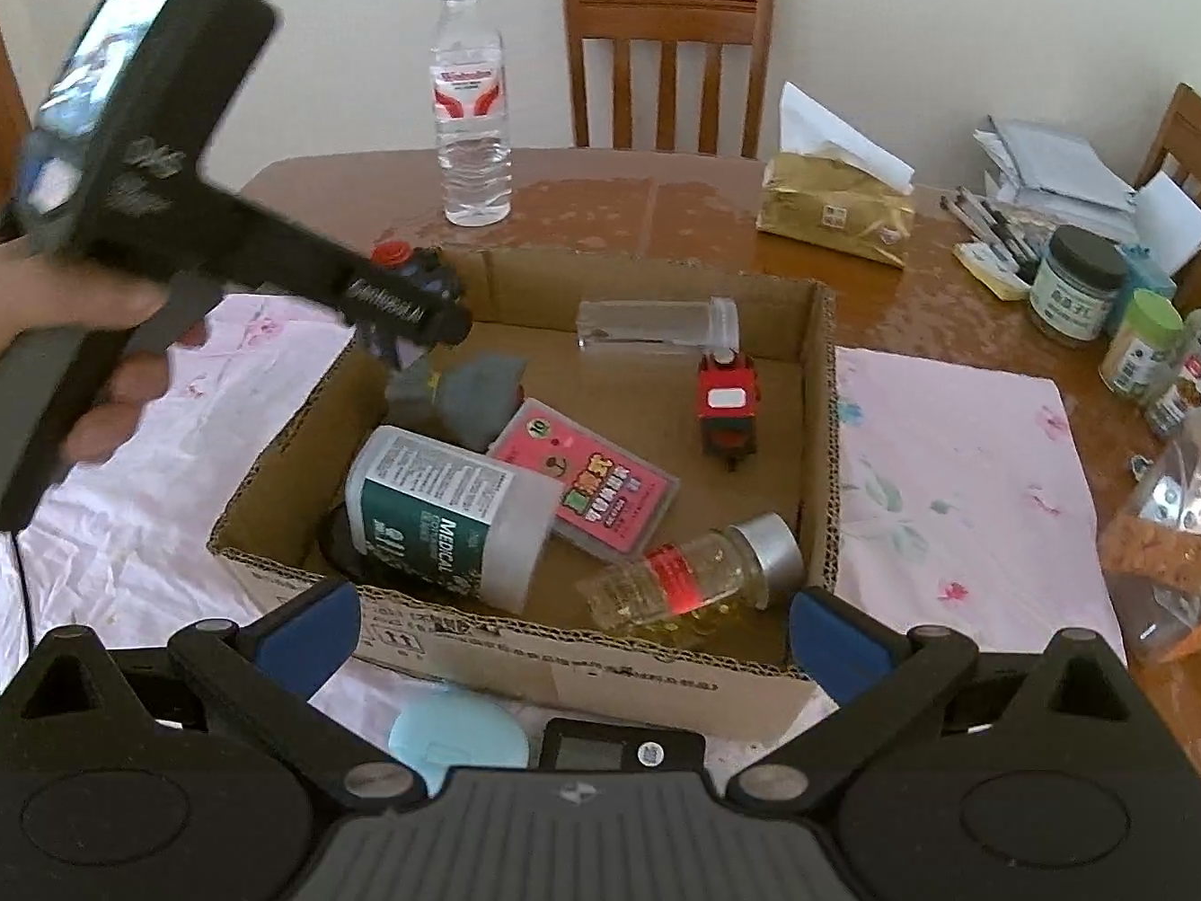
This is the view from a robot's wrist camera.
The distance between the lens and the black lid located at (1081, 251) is 394 millimeters.
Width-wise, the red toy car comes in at 29 millimeters.
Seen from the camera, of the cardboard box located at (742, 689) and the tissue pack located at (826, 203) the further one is the tissue pack.
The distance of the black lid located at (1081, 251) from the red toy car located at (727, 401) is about 346 millimeters.
